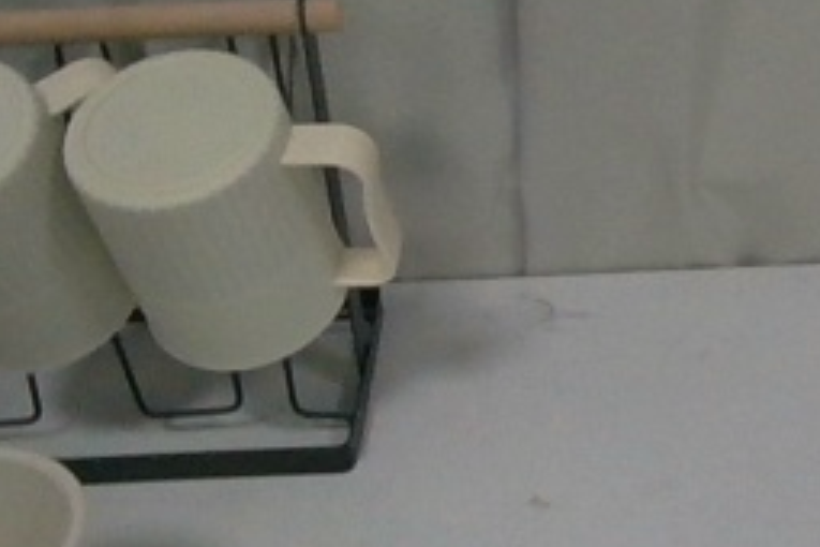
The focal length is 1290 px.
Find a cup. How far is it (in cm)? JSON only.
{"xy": [191, 162], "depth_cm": 42.6}
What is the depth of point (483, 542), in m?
0.487
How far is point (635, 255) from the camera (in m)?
0.649
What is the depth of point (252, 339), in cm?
48.0
